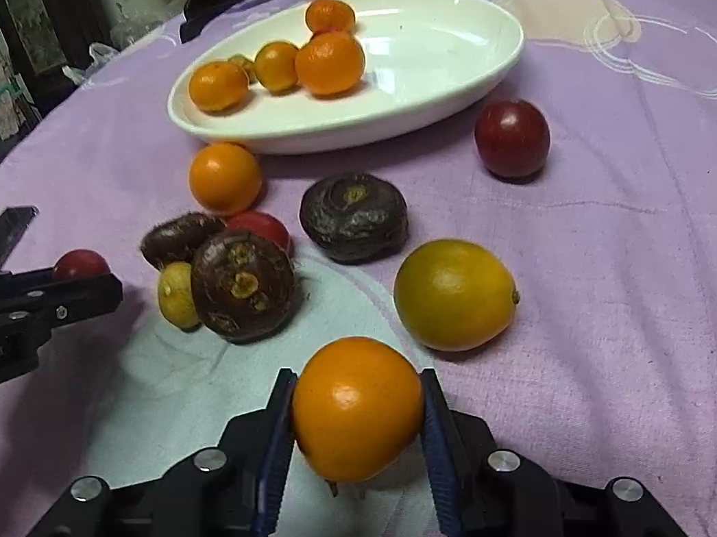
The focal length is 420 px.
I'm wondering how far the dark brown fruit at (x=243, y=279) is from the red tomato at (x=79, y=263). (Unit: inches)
3.5 inches.
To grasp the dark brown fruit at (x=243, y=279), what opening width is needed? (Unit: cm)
4.1 centimeters.
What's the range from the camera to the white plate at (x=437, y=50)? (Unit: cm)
28.4 centimeters.
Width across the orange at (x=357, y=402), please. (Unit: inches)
1.3 inches.
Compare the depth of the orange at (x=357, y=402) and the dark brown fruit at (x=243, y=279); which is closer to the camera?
The orange.
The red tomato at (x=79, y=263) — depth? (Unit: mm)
165 millimeters.
